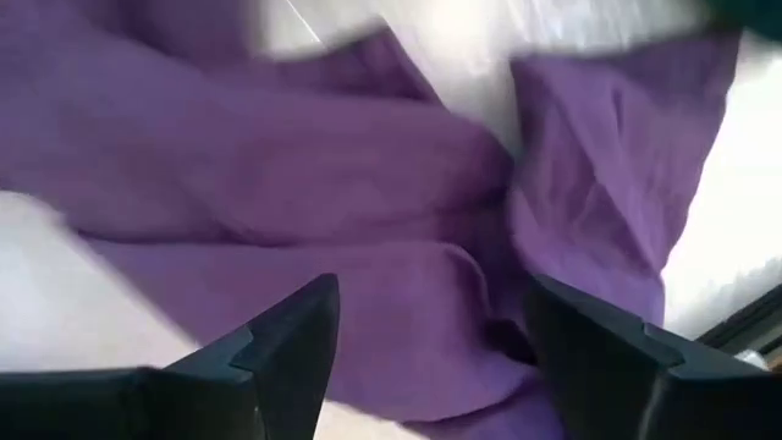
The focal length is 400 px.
In 3D, how far are the fingertips from the purple towel at pixel [246, 172], in cm? Number only.
9.5
